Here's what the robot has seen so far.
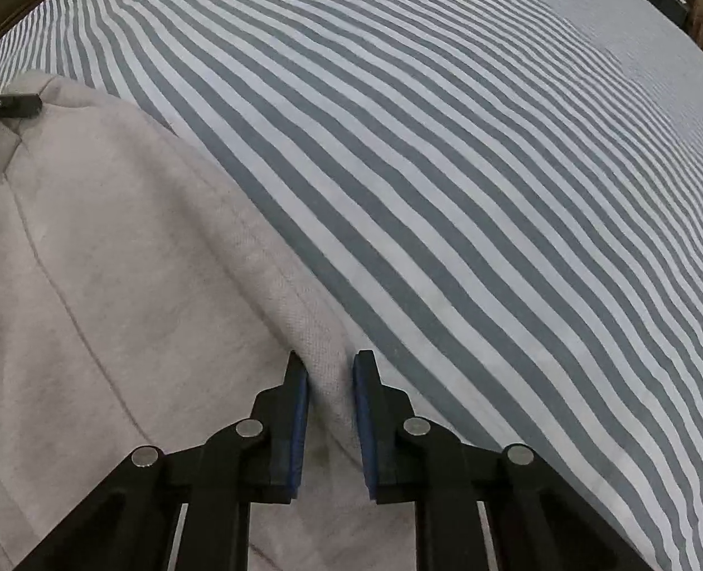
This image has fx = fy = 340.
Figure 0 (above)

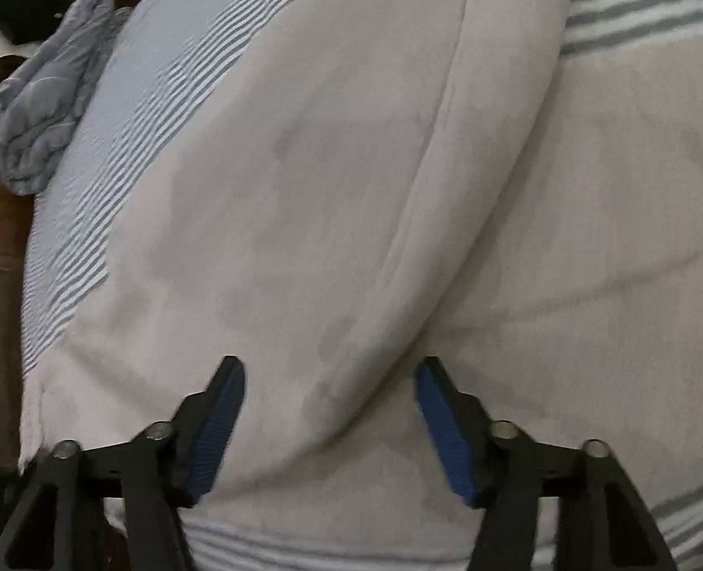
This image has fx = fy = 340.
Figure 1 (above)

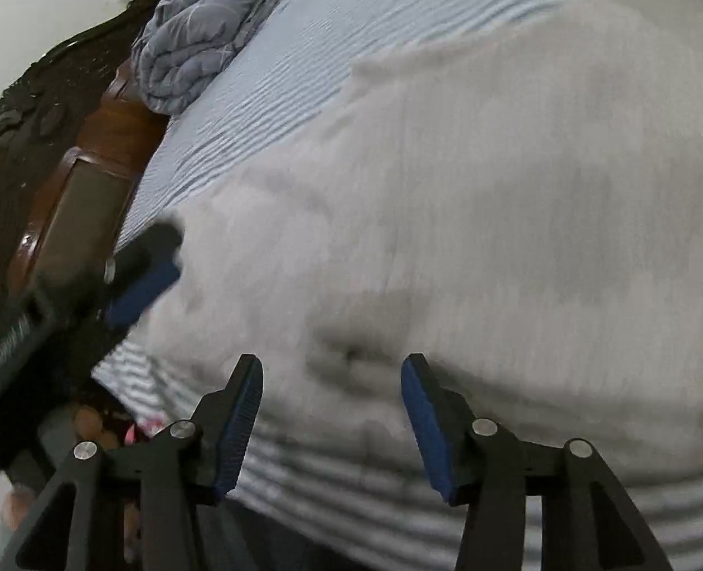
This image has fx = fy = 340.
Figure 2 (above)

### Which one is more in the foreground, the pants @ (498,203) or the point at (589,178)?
point at (589,178)

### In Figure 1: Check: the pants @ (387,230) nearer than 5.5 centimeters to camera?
no

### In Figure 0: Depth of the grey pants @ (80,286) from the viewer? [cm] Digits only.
14.3

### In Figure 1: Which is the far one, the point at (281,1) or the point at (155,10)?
point at (155,10)

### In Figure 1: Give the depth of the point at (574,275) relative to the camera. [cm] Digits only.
9.7

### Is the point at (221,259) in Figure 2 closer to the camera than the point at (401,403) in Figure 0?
no

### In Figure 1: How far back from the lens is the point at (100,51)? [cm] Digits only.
71.3

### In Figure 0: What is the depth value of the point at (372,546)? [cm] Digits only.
11.3

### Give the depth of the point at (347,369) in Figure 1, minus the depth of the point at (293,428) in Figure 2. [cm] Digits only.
-4.8

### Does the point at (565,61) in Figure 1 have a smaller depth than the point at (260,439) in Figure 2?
yes

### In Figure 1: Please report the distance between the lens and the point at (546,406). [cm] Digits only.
9.6

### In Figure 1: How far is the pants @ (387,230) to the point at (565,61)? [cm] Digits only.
11.2

